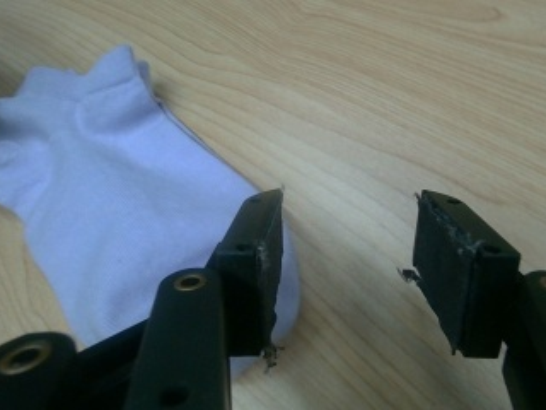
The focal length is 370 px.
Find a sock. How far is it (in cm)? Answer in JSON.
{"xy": [123, 195], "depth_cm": 14.9}
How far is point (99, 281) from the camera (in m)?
0.12
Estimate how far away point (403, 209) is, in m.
0.14
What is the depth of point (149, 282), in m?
0.12
